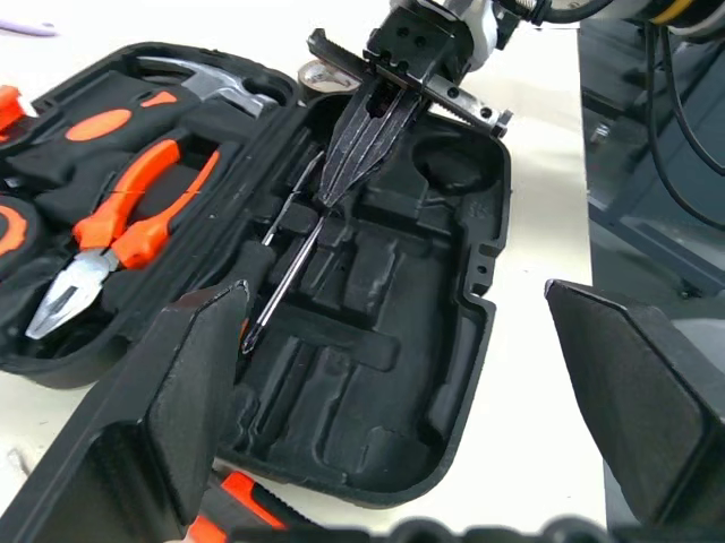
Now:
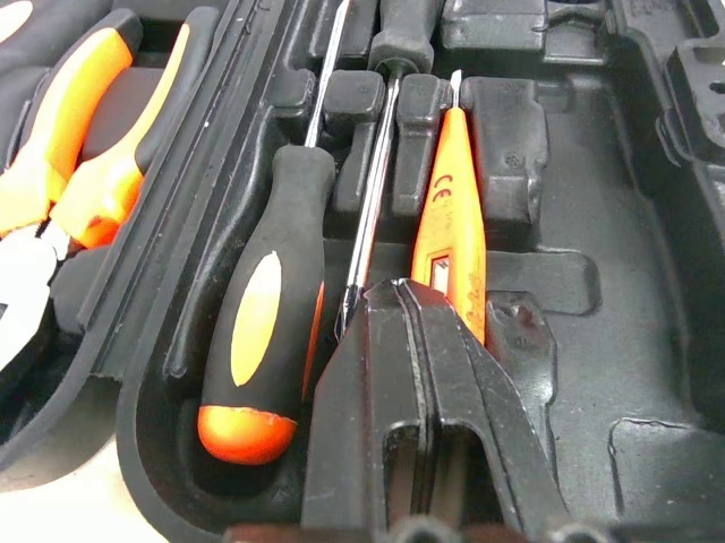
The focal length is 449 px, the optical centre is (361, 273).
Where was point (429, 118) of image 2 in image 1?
[334, 245]
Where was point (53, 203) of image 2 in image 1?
[114, 239]
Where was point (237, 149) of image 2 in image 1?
[224, 235]
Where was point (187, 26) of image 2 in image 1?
[218, 153]
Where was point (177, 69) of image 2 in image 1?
[205, 178]
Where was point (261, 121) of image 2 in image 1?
[243, 221]
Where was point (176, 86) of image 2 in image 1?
[201, 188]
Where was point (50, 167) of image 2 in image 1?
[117, 218]
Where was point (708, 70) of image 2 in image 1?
[485, 258]
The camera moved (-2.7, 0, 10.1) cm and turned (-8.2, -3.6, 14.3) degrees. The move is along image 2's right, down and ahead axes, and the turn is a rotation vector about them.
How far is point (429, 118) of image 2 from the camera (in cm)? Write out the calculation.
In image 1: (334, 245)
Lens distortion: small
Corrected for the turn = (334, 245) rotated by (8.2, 3.6, -14.3) degrees = (348, 184)
Shift in x = 348 - 429 = -81 px
Pixels from centre = 348 - 361 = -13 px
Depth = (focal length · move right - pixels from centre · move ahead) / shift = (449 · (-2.7) - (-13) · 10.1) / (-81) = (-1212.3 - (-131.3)) / (-81) = -1081 / (-81) = 13.3 cm
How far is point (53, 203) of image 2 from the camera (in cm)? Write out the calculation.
In image 1: (114, 239)
Lens distortion: small
Corrected for the turn = (114, 239) rotated by (8.2, 3.6, -14.3) degrees = (138, 234)
Shift in x = 138 - 53 = 85 px
Pixels from centre = 138 - 361 = -223 px
Depth = (focal length · move right - pixels from centre · move ahead) / shift = (449 · (-2.7) - (-223) · 10.1) / 85 = (-1212.3 - (-2252.3)) / 85 = 1040 / 85 = 12.2 cm
